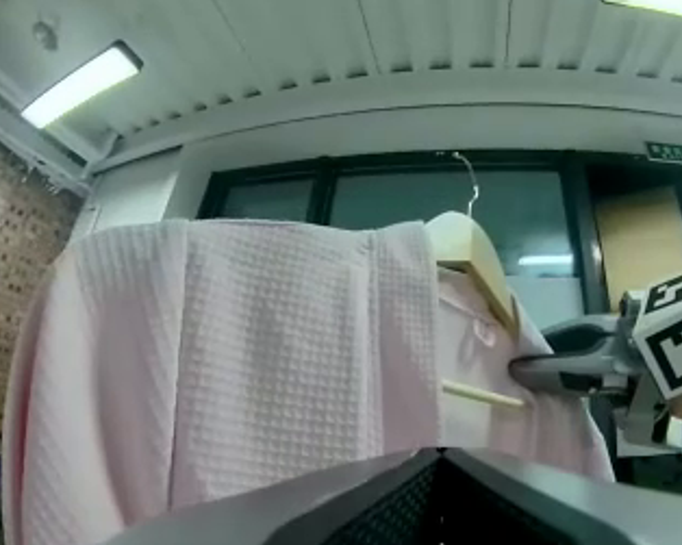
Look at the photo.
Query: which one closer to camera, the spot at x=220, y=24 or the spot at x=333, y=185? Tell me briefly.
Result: The closer one is the spot at x=220, y=24.
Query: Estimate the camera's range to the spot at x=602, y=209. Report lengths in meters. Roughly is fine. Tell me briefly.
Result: 1.5 meters, roughly.
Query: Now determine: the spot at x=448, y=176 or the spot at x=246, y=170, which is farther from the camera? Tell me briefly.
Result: The farther one is the spot at x=246, y=170.
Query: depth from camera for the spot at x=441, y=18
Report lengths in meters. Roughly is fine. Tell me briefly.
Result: Roughly 1.4 meters.
